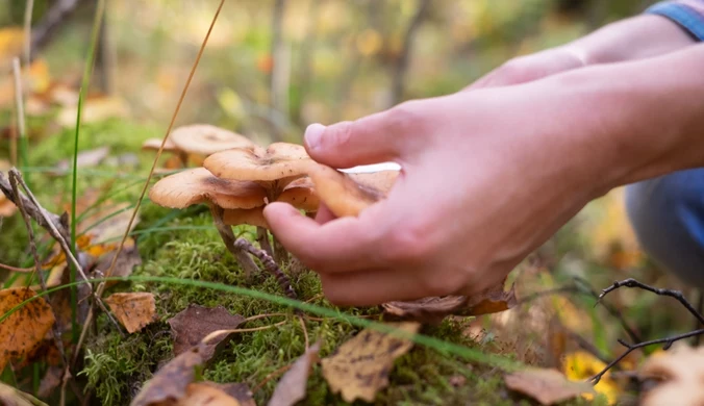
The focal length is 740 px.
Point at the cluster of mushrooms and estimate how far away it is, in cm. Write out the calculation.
Position in the image: (258, 184)
Edge pixels: (144, 147), (381, 197)
Span in pixels = √((381 − 144)² + (197 − 147)²) = 242 px
Real span ≈ 10.7 cm
Distance = focal length × real span ÷ span in pixels = 740 × 10.7 ÷ 242 = 32.7 cm
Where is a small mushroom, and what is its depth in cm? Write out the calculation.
Position in the image: (211, 197)
Edge pixels: (167, 176), (256, 267)
Span in pixels = √((256 − 167)² + (267 − 176)²) = 127 px
Real span ≈ 5.6 cm
Distance = focal length × real span ÷ span in pixels = 740 × 5.6 ÷ 127 = 32.6 cm
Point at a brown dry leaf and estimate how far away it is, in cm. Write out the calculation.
Position in the image: (454, 305)
Edge pixels: (386, 312), (516, 299)
Span in pixels = √((516 − 386)² + (312 − 299)²) = 131 px
Real span ≈ 5.3 cm
Distance = focal length × real span ÷ span in pixels = 740 × 5.3 ÷ 131 = 29.9 cm
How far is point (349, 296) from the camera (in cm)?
28.8
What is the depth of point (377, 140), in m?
0.30
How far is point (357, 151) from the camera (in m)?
0.30
